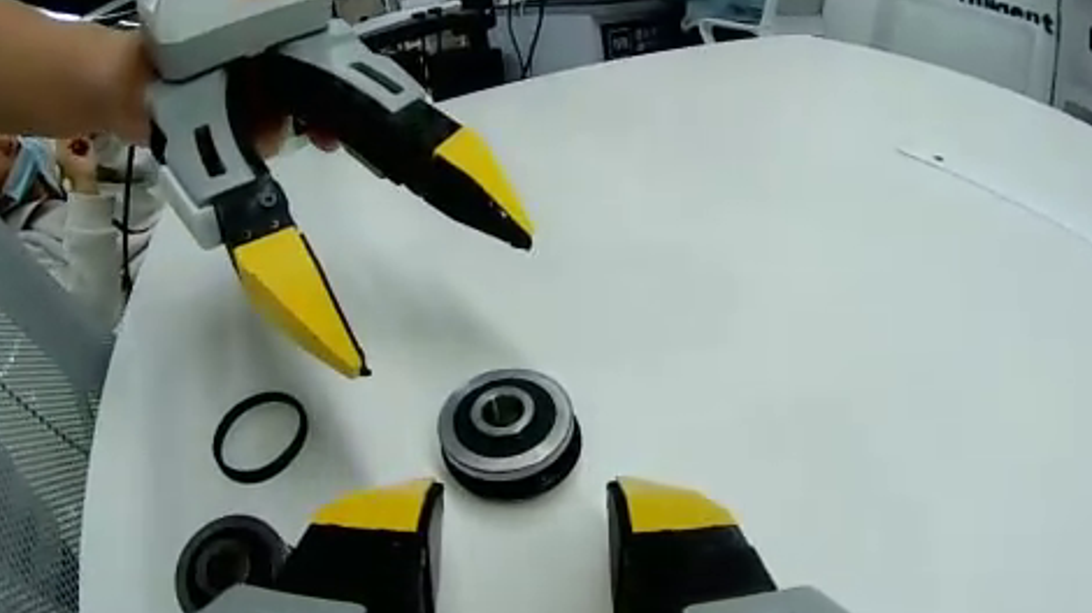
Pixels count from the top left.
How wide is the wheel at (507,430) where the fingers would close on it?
roughly 4 centimetres
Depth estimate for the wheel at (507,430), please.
Depth: 13 centimetres.
